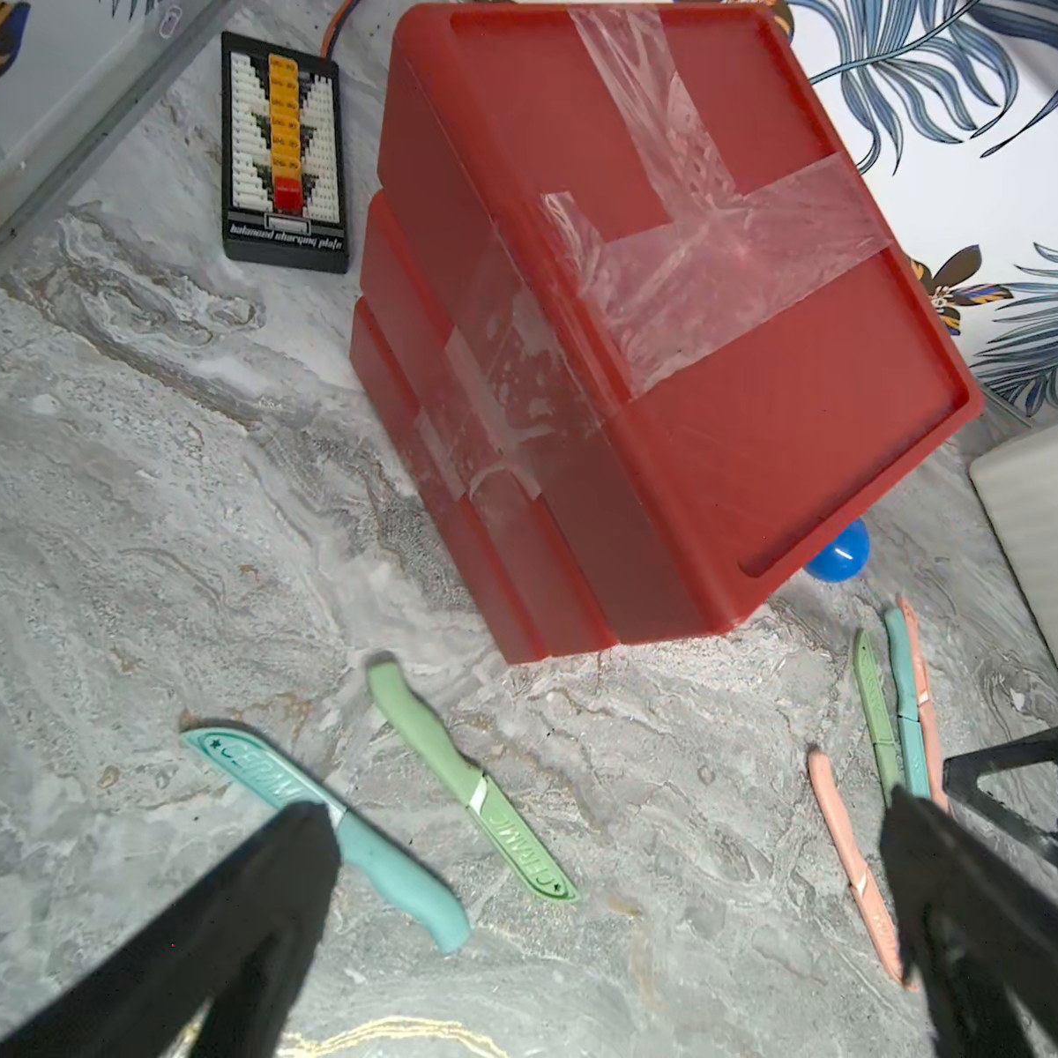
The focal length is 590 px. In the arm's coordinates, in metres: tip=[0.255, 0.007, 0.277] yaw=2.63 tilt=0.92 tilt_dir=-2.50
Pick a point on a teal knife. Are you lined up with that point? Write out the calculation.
Teal knife: pixel (230, 747)
Where the gripper would land, going straight down: (382, 763)
Offset right in the image ≈ -0.071 m
Offset up in the image ≈ 0.008 m
Image right, in the arm's axes = (cos(yaw), sin(yaw)) = (cos(2.63), sin(2.63)) = (-0.872, 0.490)
Image up, in the arm's axes = (-sin(yaw), cos(yaw)) = (-0.490, -0.872)
Move = offset right · image right + offset up · image up = -0.071 · (-0.872, 0.490) + 0.008 · (-0.490, -0.872) = (0.058, -0.042) m
Goal = tip + move = (0.255, 0.007) + (0.058, -0.042) = (0.313, -0.035) m
Length of the move = √(0.058² + (-0.042)²) = 0.072 m
Lined up (within 0.02 m)? 0.072 ≥ 0.02, so no
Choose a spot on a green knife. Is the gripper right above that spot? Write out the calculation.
Green knife: pixel (406, 711)
Where the gripper would land, going straight down: (382, 763)
Offset right in the image ≈ 0.008 m
Offset up in the image ≈ 0.025 m
Image right, in the arm's axes = (cos(yaw), sin(yaw)) = (cos(2.63), sin(2.63)) = (-0.872, 0.490)
Image up, in the arm's axes = (-sin(yaw), cos(yaw)) = (-0.490, -0.872)
Move = offset right · image right + offset up · image up = 0.008 · (-0.872, 0.490) + 0.025 · (-0.490, -0.872) = (-0.019, -0.018) m
Goal = tip + move = (0.255, 0.007) + (-0.019, -0.018) = (0.236, -0.011) m
Length of the move = √((-0.019)² + (-0.018)²) = 0.026 m
Lined up (within 0.02 m)? 0.026 ≥ 0.02, so no
